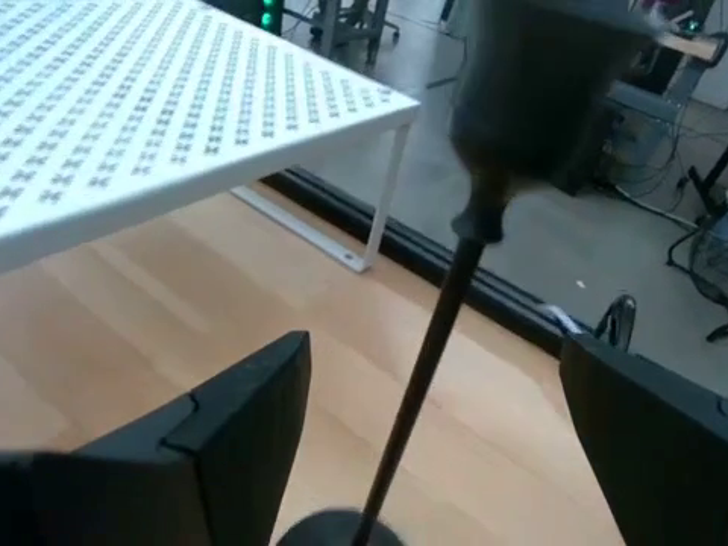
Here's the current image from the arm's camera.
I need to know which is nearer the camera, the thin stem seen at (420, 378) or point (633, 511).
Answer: Closer: point (633, 511)
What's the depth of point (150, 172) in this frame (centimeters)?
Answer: It's about 18.9 centimeters away.
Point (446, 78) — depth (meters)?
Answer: About 3.852 meters from the camera.
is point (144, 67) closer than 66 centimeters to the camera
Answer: yes
